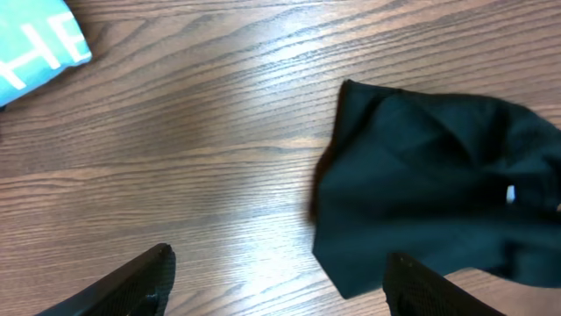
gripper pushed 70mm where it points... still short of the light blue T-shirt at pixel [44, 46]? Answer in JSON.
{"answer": true}

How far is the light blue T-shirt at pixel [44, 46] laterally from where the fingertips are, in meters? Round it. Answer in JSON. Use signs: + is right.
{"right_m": -0.15}

